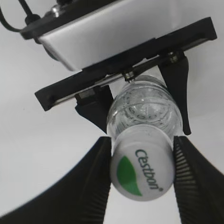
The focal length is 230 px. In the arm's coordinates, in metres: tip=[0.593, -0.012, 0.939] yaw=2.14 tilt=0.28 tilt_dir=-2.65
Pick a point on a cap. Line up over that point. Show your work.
Cap: pixel (142, 171)
Where the gripper would land: (143, 154)
Gap right in the picture ~ -0.001 m
Gap up in the picture ~ -0.003 m
Picture right, in the arm's axes = (cos(yaw), sin(yaw)) = (cos(2.14), sin(2.14)) = (-0.539, 0.842)
Picture up, in the arm's axes = (-sin(yaw), cos(yaw)) = (-0.842, -0.539)
Move = gap right * picture right + gap up * picture up = -0.001 * (-0.539, 0.842) + (-0.003) * (-0.842, -0.539) = (0.003, 0.001) m
New position = tip + move = (0.593, -0.012) + (0.003, 0.001) = (0.596, -0.011) m
Distance to move = sqrt(0.003**2 + 0.001**2) = 0.003 m
Lined up before the move (within 0.02 m)? 0.003 < 0.02, so yes
